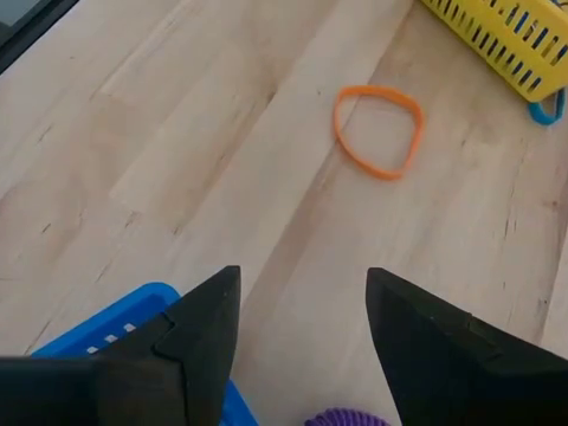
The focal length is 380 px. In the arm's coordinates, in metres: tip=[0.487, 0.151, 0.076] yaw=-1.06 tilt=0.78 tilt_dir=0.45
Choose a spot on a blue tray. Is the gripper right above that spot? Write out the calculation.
Blue tray: at (144, 302)
Going straight down, the gripper lands at: (287, 322)
Offset right in the image ~ -0.054 m
Offset up in the image ~ -0.002 m
Image right, in the arm's axes = (cos(yaw), sin(yaw)) = (cos(-1.06), sin(-1.06)) = (0.489, -0.872)
Image up, in the arm's axes = (-sin(yaw), cos(yaw)) = (0.872, 0.489)
Move = offset right * image right + offset up * image up = -0.054 * (0.489, -0.872) + (-0.002) * (0.872, 0.489) = (-0.028, 0.046) m
New position = tip + move = (0.487, 0.151) + (-0.028, 0.046) = (0.459, 0.197) m
Distance to move = sqrt((-0.028)**2 + 0.046**2) = 0.054 m
Lined up (within 0.02 m)? 0.054 >= 0.02, so no
